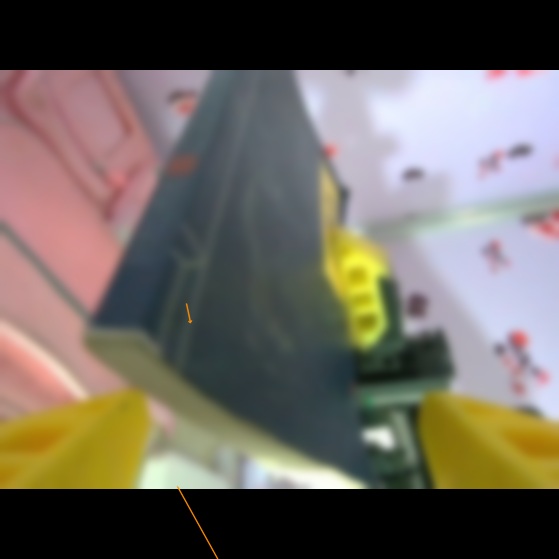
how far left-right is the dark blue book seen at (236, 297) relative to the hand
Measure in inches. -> left: 0.4
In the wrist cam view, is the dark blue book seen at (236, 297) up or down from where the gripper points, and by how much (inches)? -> up: 1.4
